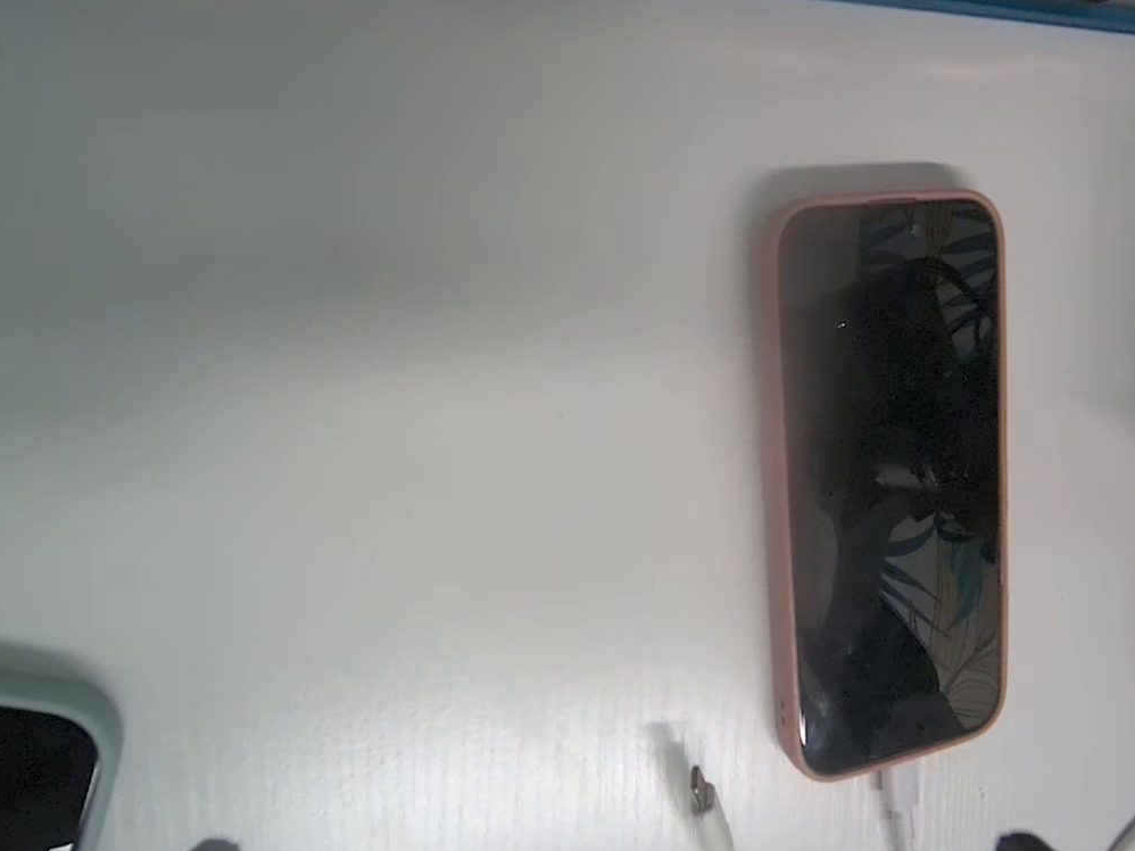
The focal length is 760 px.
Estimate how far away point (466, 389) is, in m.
0.179
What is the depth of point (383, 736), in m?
0.180
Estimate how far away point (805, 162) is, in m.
0.203
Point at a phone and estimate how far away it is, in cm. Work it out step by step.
Pixel: (877, 269)
Edge pixels: (877, 196), (899, 760)
Span in the image = sqrt((899 - 877)^2 + (760 - 196)^2) = 564 px
Physical span: about 14.6 cm
Distance from the camera = focal length * physical span / span in the image = 760 * 14.6 / 564 = 19.7 cm
